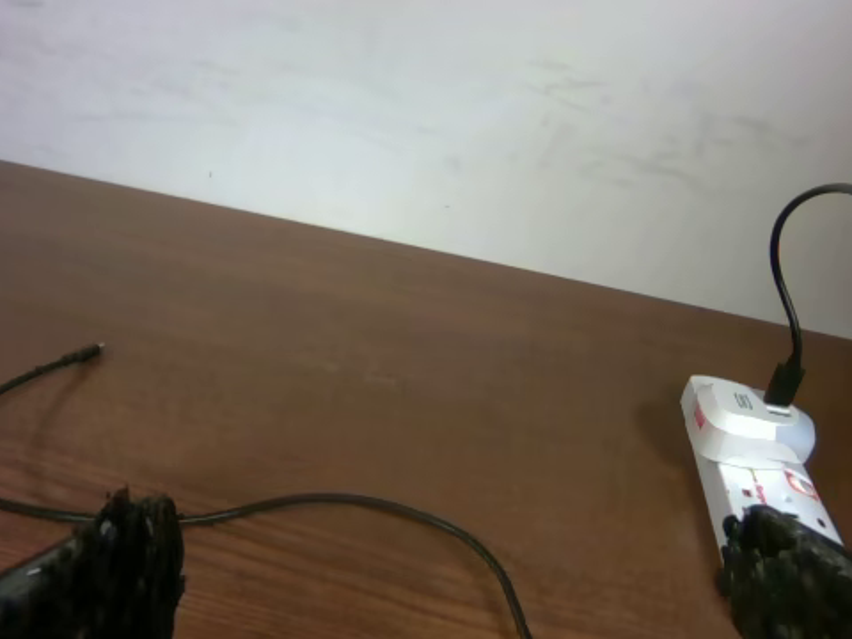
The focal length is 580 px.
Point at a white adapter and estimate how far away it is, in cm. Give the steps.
Pixel: (749, 435)
Edge pixels: (700, 474), (811, 449)
Size in the image = sqrt((811 - 700)**2 + (474 - 449)**2) = 114 px
Real size ~ 6.6 cm
Distance = focal length * real size / size in the image = 580 * 6.6 / 114 = 33.6 cm
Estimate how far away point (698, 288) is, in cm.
61.4
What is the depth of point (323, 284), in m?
0.52
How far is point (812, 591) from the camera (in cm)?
7.5
